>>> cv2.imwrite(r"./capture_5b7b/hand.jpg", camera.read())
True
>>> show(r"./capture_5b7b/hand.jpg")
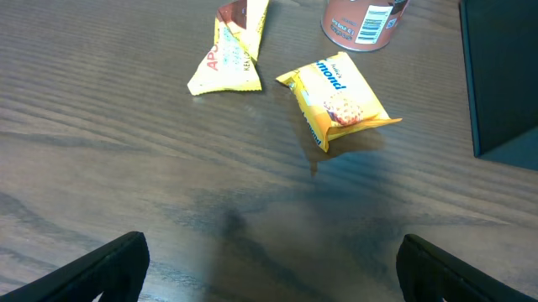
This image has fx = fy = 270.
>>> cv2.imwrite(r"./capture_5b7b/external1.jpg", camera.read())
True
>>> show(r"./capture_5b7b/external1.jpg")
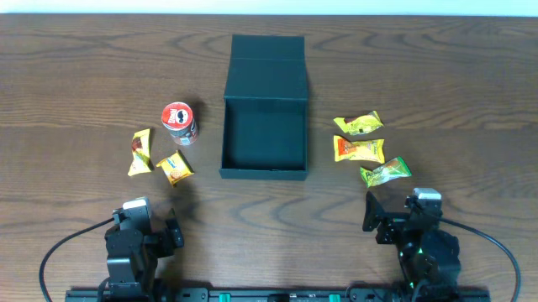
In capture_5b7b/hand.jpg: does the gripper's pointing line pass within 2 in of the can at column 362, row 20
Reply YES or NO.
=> NO
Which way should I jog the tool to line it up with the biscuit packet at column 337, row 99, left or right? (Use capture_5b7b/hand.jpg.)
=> right
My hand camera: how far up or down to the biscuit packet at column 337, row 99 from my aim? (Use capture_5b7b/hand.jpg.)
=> up by 0.8 in
